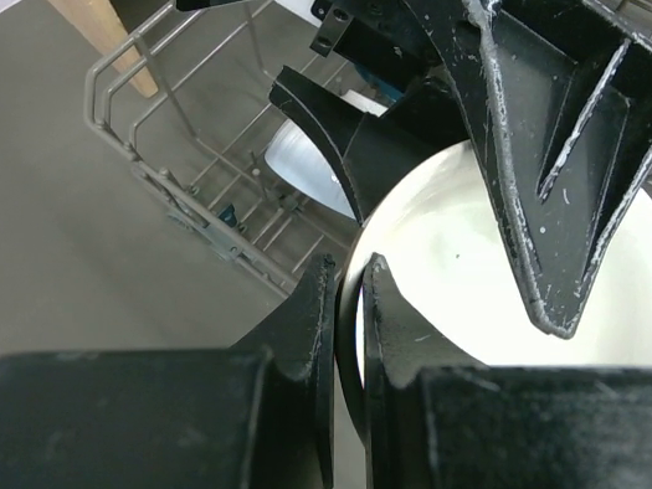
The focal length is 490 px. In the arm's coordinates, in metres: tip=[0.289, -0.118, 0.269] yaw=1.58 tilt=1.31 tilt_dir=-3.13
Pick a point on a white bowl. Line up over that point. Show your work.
White bowl: at (434, 228)
Going straight down, the gripper lands at: (351, 266)
Error right in the image ≈ 0.028 m
Error up in the image ≈ 0.016 m
Image right, in the arm's axes = (cos(yaw), sin(yaw)) = (cos(1.58), sin(1.58)) = (-0.009, 1.000)
Image up, in the arm's axes = (-sin(yaw), cos(yaw)) = (-1.000, -0.009)
Move = error right * image right + error up * image up = 0.028 * (-0.009, 1.000) + 0.016 * (-1.000, -0.009) = (-0.016, 0.028) m
New position = tip + move = (0.289, -0.118) + (-0.016, 0.028) = (0.273, -0.090) m
Distance to move = sqrt((-0.016)^2 + 0.028^2) = 0.032 m
Lined up already (within 0.02 m)? 0.032 >= 0.02, so no
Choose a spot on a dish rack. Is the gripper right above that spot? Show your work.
Dish rack: at (221, 194)
Going straight down, the gripper lands at: (351, 266)
Error right in the image ≈ -0.116 m
Error up in the image ≈ 0.139 m
Image right, in the arm's axes = (cos(yaw), sin(yaw)) = (cos(1.58), sin(1.58)) = (-0.009, 1.000)
Image up, in the arm's axes = (-sin(yaw), cos(yaw)) = (-1.000, -0.009)
Move = error right * image right + error up * image up = -0.116 * (-0.009, 1.000) + 0.139 * (-1.000, -0.009) = (-0.138, -0.117) m
New position = tip + move = (0.289, -0.118) + (-0.138, -0.117) = (0.151, -0.235) m
Distance to move = sqrt((-0.138)^2 + (-0.117)^2) = 0.181 m
Lined up (within 0.02 m)? 0.181 >= 0.02, so no
